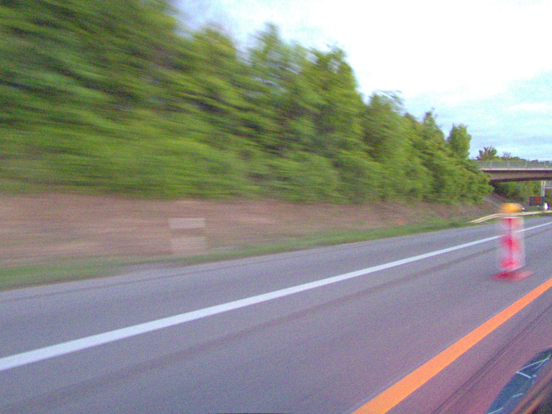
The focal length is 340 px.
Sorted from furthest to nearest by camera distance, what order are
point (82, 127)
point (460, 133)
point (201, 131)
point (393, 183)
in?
point (460, 133) → point (393, 183) → point (201, 131) → point (82, 127)

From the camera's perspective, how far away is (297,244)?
1223cm

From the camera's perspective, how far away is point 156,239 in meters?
11.1

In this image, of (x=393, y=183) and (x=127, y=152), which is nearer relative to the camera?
(x=127, y=152)

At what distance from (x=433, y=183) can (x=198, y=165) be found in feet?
99.9

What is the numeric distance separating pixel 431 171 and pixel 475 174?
13699mm

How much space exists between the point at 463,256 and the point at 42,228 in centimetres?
1223

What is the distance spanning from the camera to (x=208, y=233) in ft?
42.6

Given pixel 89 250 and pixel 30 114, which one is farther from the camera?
pixel 30 114

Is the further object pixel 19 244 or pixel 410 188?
pixel 410 188

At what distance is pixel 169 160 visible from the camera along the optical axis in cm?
1360

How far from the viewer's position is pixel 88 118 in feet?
39.1

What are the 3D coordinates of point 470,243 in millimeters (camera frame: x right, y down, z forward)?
(7437, 1348, 13707)

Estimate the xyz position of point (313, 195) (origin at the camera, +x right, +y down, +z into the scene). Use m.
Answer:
(2.23, -0.65, 20.59)

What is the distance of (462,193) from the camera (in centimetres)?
3972

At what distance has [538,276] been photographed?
7.57 metres

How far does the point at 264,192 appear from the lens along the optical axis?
1853 centimetres

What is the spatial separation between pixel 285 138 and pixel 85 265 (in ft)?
51.7

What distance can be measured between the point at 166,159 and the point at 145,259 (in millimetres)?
5527

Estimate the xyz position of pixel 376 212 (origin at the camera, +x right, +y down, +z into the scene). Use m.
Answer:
(6.94, 0.38, 24.46)

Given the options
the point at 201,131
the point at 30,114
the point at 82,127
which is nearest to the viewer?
the point at 30,114

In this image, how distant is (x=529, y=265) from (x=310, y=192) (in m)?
12.0

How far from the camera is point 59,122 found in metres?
11.6
